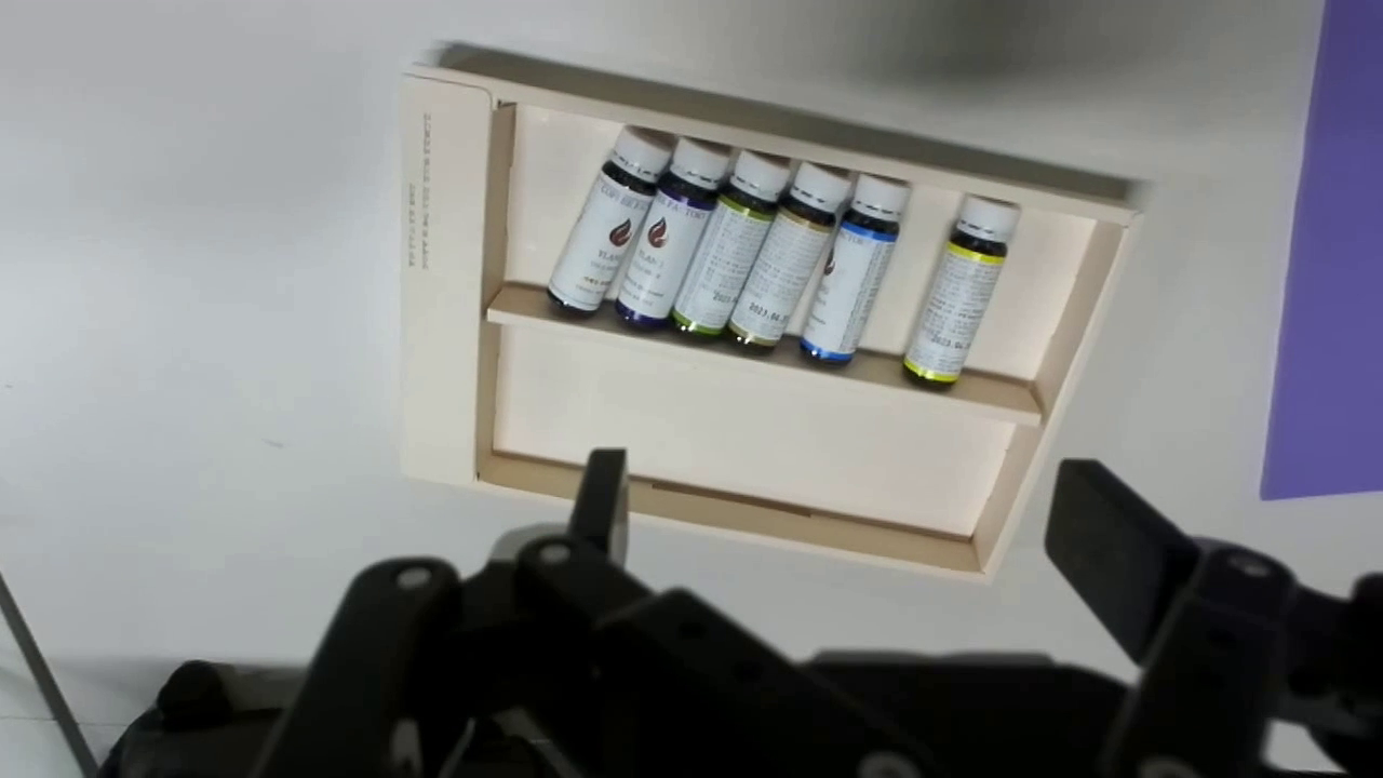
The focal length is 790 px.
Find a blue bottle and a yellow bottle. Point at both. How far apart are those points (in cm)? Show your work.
Blue bottle: at (856, 270), depth ≈ 32.1 cm
Yellow bottle: at (957, 308), depth ≈ 32.5 cm
Gap in the image plane ≈ 4.5 cm
Depth gap = 32.5 − 32.1 = 0.4 cm
Total distance = √(gap in the image plane² + depth gap²) = √(4.5² + 0.4²) = 4.5 cm
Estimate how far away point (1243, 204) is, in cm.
31.8
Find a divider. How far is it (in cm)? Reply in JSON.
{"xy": [988, 397], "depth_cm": 34.8}
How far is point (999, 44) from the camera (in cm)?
29.8
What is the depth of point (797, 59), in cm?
30.5
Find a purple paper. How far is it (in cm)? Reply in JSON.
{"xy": [1334, 270], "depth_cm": 32.6}
